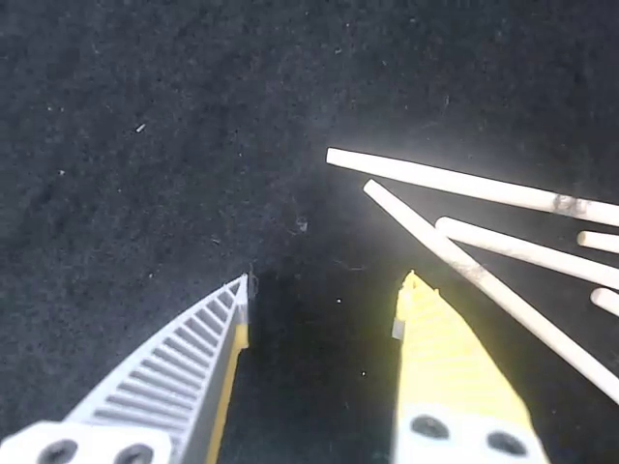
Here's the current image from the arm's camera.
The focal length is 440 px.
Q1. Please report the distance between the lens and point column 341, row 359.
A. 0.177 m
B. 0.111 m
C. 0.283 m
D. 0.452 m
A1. B.

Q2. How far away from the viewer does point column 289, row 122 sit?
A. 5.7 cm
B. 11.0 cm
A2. B.

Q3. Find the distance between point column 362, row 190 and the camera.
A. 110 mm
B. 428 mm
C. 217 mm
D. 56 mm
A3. A.

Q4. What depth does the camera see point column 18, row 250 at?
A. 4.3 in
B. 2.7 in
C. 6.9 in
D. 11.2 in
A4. A.

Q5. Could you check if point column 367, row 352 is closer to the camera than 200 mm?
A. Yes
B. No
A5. A.

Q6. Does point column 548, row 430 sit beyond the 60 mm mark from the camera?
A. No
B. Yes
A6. B.

